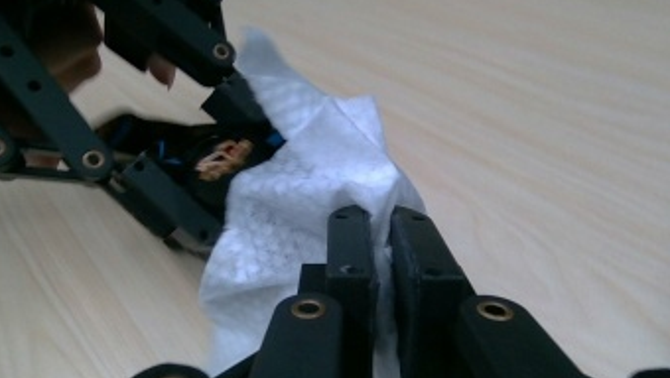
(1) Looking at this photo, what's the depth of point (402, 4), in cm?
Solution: 37.7 cm or so.
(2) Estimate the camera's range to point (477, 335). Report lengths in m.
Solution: Somewhere near 0.060 m.
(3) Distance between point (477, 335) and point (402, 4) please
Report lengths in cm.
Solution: Roughly 36.6 cm.
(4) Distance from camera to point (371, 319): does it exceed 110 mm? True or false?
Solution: False.
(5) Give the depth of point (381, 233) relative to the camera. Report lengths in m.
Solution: It's 0.099 m away.
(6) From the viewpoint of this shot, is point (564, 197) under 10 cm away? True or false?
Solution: False.
